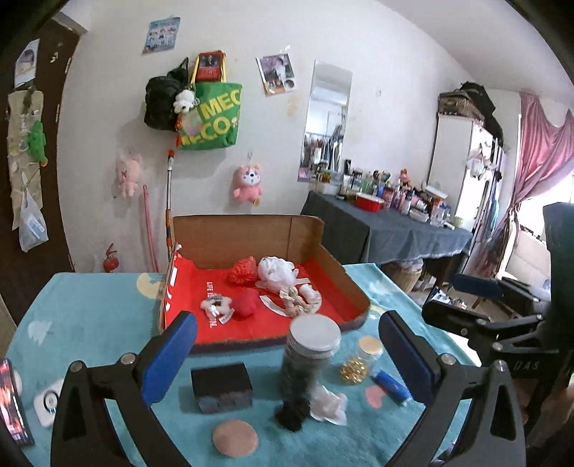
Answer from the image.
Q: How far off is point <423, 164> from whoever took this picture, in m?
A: 1.654 m
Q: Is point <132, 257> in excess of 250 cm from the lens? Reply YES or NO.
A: NO
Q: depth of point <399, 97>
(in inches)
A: 51.0 in
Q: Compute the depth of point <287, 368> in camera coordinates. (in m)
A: 0.238 m
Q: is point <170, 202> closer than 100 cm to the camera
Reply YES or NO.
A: NO
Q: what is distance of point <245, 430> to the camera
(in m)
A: 0.199 m
